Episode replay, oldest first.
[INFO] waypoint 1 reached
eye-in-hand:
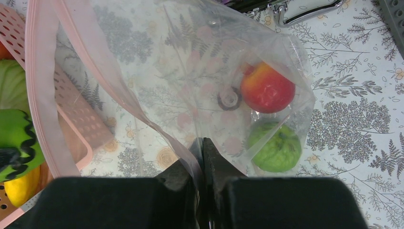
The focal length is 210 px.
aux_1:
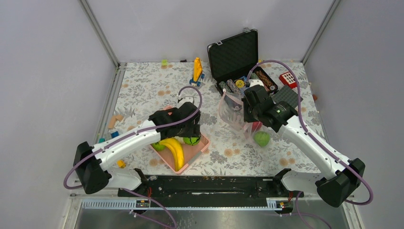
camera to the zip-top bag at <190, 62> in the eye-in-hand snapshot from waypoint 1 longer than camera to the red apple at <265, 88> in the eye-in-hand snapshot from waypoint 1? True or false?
True
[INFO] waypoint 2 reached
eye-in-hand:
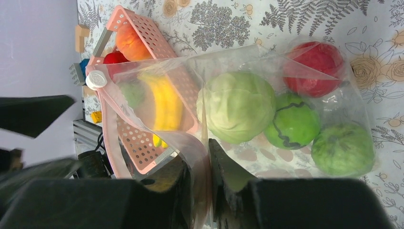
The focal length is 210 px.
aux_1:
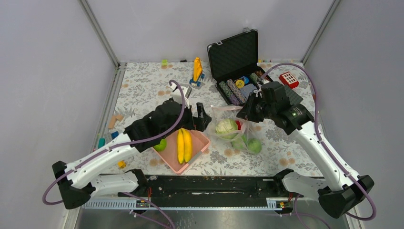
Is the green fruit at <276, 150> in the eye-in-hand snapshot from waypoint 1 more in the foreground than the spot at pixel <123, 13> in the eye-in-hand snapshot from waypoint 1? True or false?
True
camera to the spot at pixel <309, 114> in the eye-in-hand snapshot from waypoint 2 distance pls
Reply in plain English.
In camera coordinates, the spot at pixel <309, 114> in the eye-in-hand snapshot from waypoint 2 has a depth of 10.8 inches.
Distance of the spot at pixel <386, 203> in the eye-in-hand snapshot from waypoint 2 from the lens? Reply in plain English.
The camera's distance to the spot at pixel <386, 203> in the eye-in-hand snapshot from waypoint 2 comes out to 11.3 inches.
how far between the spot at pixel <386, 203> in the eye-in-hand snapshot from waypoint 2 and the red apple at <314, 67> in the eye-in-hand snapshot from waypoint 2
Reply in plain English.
The straight-line distance between the spot at pixel <386, 203> in the eye-in-hand snapshot from waypoint 2 and the red apple at <314, 67> in the eye-in-hand snapshot from waypoint 2 is 8.7 inches.
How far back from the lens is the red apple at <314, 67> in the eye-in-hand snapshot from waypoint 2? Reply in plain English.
Relative to the camera, the red apple at <314, 67> in the eye-in-hand snapshot from waypoint 2 sits at a depth of 10.2 inches.
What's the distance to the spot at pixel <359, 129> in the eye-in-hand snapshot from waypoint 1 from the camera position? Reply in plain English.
The range from the camera to the spot at pixel <359, 129> in the eye-in-hand snapshot from waypoint 1 is 13.0 inches.
